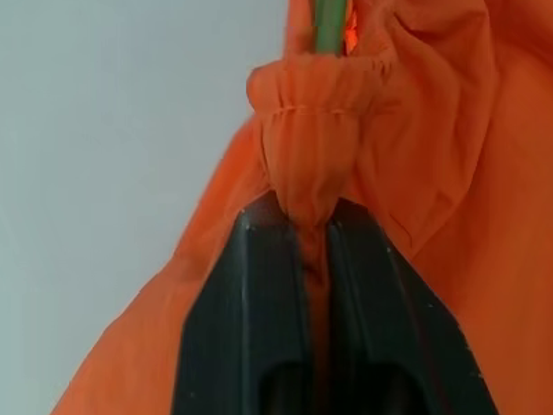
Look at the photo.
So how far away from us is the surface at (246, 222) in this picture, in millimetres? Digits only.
75
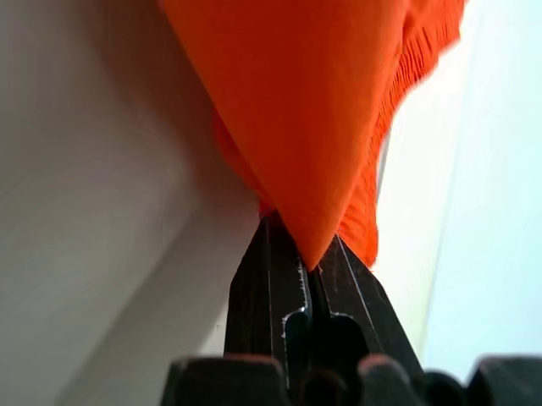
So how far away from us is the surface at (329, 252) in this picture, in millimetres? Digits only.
69
